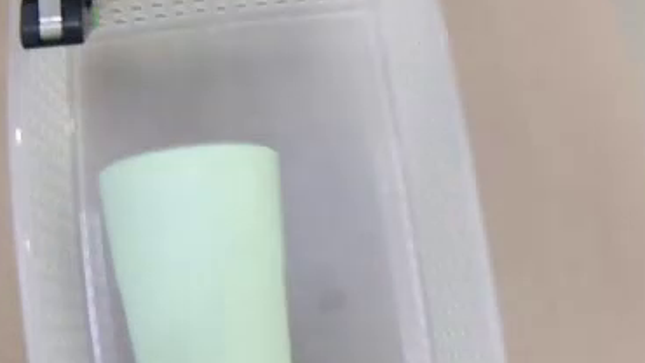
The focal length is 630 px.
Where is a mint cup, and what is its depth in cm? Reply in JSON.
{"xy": [194, 212], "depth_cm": 23.5}
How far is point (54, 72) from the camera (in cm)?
32.8
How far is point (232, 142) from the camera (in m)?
0.36
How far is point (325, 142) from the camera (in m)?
0.37
